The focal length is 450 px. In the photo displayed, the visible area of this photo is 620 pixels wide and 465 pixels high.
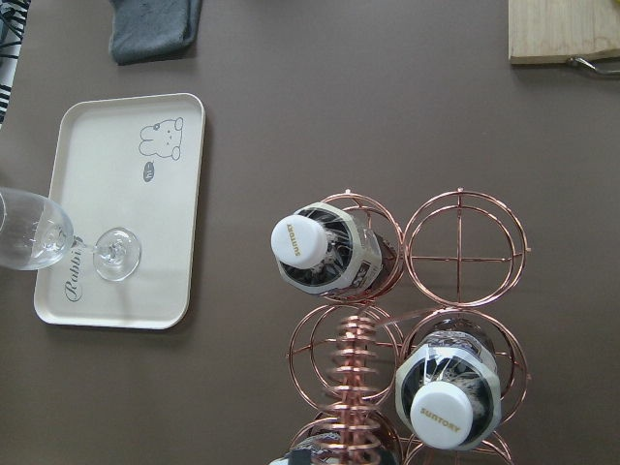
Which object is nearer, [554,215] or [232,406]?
[554,215]

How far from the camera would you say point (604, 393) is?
43.2 cm

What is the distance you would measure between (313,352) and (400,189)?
0.687 ft

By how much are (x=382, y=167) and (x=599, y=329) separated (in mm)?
279

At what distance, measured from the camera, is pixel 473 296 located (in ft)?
1.56

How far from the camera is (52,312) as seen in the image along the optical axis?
1.928 ft

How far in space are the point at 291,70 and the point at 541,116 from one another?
30.3 centimetres

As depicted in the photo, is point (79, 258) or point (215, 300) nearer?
point (215, 300)

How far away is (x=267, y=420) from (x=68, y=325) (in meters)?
0.29

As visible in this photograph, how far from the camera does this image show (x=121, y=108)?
2.059ft

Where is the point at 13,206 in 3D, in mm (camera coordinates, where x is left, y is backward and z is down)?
(269, -406, -26)

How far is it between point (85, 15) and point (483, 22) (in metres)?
0.57

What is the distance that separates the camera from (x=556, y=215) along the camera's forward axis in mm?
473

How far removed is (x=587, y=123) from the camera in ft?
1.59

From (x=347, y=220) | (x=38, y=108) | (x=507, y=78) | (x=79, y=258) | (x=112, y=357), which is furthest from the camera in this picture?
(x=38, y=108)

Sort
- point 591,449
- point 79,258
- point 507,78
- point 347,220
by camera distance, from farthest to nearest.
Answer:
1. point 79,258
2. point 507,78
3. point 591,449
4. point 347,220

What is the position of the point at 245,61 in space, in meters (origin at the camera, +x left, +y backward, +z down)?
(0.086, -0.599, -0.231)

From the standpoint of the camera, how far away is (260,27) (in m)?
0.60

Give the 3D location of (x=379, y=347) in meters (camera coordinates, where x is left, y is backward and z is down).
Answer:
(-0.075, -0.489, 0.122)

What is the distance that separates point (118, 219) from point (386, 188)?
0.35 meters

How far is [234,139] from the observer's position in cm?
57.9

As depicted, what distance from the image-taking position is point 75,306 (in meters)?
0.58
